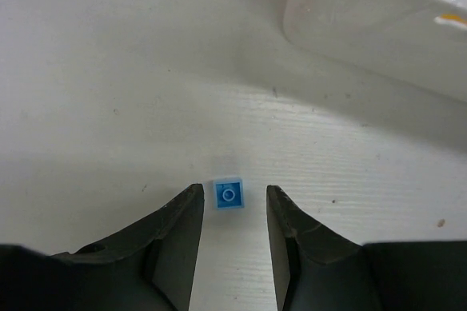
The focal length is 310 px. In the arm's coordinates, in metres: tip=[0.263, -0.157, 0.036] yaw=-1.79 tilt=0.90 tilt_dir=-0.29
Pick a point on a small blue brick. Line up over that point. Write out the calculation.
Small blue brick: at (229, 195)
Spot straight below the gripper: (237, 188)
Error right in the picture ≈ -0.004 m
Error up in the picture ≈ -0.004 m
Picture right, in the arm's axes = (cos(yaw), sin(yaw)) = (cos(-1.79), sin(-1.79)) = (-0.217, -0.976)
Picture up, in the arm's axes = (-sin(yaw), cos(yaw)) = (0.976, -0.217)
Move = error right × picture right + error up × picture up = -0.004 × (-0.217, -0.976) + (-0.004) × (0.976, -0.217) = (-0.003, 0.005) m
Target = tip + move = (0.263, -0.157) + (-0.003, 0.005) = (0.260, -0.152) m
Length of the move = √((-0.003)² + 0.005²) = 0.006 m
Already lined up (within 0.02 m)? 0.006 < 0.02, so yes
